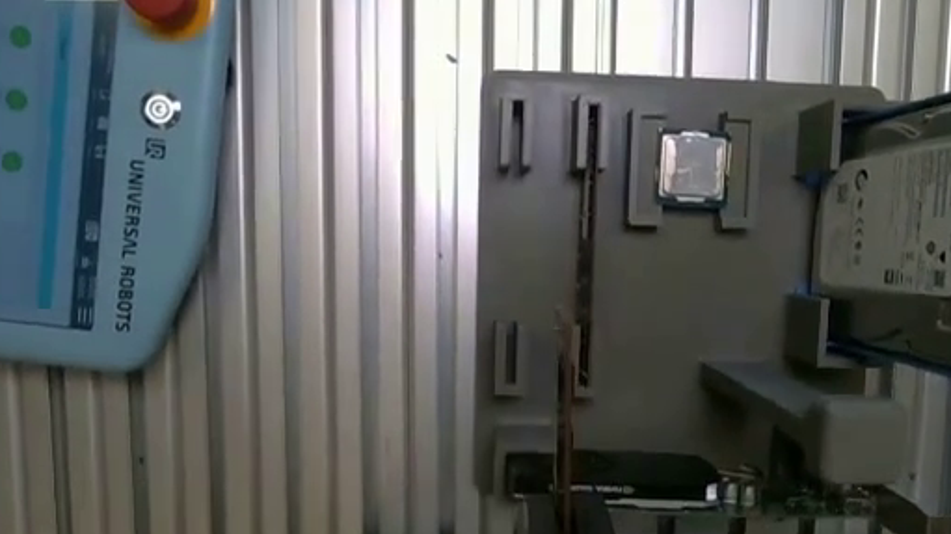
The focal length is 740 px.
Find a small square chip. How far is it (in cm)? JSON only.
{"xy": [691, 168], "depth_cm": 36.0}
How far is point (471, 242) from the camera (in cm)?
37.6
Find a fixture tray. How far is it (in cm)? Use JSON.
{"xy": [657, 330], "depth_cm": 37.9}
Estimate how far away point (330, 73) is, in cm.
36.5
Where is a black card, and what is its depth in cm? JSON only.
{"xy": [639, 471], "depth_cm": 33.1}
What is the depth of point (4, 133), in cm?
33.2
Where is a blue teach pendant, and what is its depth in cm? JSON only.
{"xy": [60, 105], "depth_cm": 33.1}
